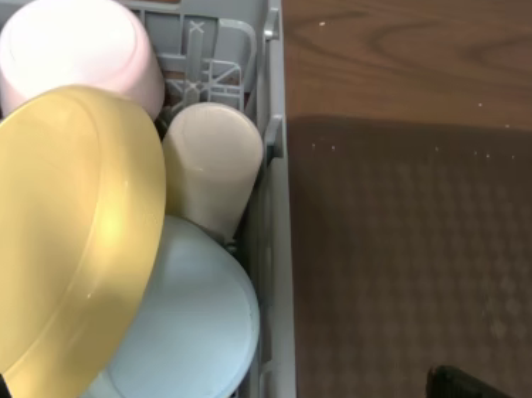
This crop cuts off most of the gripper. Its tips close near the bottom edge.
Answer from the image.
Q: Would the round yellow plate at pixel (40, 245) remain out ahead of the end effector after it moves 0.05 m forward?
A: Yep
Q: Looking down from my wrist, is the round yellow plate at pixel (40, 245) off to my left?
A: Yep
